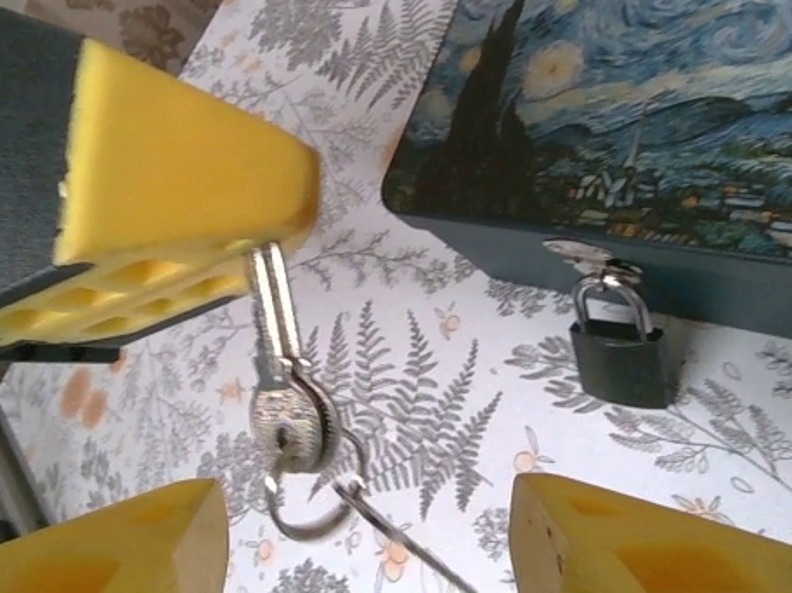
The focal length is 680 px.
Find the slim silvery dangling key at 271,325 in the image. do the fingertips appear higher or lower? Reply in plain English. The fingertips are lower in the image.
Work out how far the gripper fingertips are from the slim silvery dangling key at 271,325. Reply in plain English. The gap is 3.4 cm.
